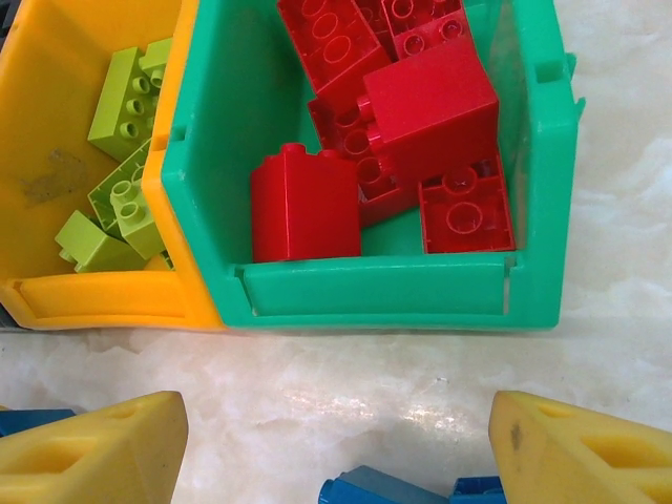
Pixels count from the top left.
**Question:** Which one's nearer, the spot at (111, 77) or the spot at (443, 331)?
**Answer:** The spot at (443, 331) is closer.

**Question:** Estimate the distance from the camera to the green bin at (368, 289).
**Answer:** Close to 14.1 cm.

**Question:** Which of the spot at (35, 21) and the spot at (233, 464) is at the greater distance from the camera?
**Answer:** I'd go with the spot at (35, 21).

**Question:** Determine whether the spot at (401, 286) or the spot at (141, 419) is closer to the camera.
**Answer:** The spot at (141, 419) is nearer the lens.

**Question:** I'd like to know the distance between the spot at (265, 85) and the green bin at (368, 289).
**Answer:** About 10.8 cm apart.

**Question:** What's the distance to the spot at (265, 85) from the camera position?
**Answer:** Its depth is about 18.6 cm.

